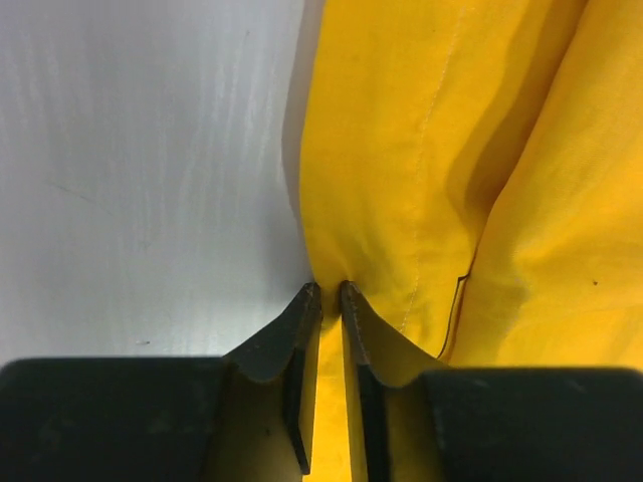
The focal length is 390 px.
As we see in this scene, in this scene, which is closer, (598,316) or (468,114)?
(468,114)

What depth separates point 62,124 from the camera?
9.7cm

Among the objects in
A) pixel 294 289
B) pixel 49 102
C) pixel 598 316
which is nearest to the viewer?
pixel 49 102

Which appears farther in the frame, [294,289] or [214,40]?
[294,289]

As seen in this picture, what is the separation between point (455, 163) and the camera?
126 millimetres

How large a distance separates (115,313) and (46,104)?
0.065 meters

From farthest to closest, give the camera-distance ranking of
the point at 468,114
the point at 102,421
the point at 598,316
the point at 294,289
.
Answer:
1. the point at 598,316
2. the point at 294,289
3. the point at 468,114
4. the point at 102,421

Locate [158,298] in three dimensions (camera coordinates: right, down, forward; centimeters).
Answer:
(-5.5, 1.9, 12.8)

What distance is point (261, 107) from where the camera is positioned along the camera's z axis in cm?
10.8

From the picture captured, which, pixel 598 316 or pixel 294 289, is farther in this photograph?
pixel 598 316

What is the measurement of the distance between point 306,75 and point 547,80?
0.072m

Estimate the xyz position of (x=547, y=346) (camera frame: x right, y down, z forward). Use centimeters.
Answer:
(9.7, 4.7, 17.2)

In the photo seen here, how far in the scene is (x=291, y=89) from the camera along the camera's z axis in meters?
0.108

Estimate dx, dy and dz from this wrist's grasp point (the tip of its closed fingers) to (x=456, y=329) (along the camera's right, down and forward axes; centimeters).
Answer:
(5.1, 1.6, 0.8)

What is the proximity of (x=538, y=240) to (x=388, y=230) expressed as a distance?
0.166 feet

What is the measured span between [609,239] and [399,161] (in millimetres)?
87

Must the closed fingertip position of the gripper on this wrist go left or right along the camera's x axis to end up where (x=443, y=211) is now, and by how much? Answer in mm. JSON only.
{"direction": "right", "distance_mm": 39}

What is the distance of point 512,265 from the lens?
0.135 metres

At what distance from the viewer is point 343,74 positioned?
105mm

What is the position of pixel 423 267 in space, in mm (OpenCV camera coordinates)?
(35, 9, 140)

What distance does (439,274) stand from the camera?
0.143 meters

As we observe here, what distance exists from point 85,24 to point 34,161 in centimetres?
3.7

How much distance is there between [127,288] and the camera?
124 millimetres

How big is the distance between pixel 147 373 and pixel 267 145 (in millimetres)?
89

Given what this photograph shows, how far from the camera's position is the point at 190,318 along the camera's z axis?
0.134 metres

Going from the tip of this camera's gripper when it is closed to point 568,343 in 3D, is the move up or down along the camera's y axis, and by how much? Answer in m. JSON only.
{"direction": "down", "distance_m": 0.027}

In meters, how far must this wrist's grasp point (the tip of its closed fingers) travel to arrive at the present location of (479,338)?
0.063
